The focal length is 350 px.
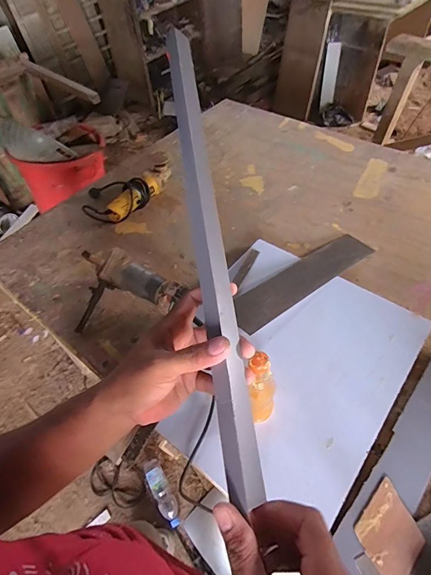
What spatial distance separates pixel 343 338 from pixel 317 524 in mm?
542

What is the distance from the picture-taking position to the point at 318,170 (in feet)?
3.868

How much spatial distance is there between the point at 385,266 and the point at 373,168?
1.426ft

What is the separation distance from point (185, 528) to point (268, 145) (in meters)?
1.440

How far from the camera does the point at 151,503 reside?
1.304m

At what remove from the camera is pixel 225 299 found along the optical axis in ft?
1.146

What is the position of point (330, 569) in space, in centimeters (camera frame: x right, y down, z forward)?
(7.8, 19.1, 23.6)

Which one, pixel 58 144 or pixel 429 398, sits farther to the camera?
pixel 58 144

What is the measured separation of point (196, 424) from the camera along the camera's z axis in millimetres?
654

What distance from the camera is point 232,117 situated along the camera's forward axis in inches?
58.36

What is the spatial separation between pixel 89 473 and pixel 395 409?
121.6cm

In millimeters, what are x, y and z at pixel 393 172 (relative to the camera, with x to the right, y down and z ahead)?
(586, -379, 1142)

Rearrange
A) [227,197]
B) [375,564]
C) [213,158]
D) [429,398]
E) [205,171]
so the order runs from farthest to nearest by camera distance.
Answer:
[213,158]
[227,197]
[429,398]
[375,564]
[205,171]

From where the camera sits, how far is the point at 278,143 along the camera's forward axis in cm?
130.6

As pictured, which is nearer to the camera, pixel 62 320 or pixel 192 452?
pixel 192 452

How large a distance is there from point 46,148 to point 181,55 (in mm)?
1452

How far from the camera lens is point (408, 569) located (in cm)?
52.1

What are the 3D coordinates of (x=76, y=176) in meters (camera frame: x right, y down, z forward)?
(-0.729, -0.579, 1.825)

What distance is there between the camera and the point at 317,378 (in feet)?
2.327

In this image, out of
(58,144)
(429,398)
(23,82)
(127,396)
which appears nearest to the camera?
(127,396)

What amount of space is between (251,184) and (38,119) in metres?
1.701

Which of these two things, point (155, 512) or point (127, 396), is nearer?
point (127, 396)

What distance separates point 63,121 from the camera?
197.2 centimetres
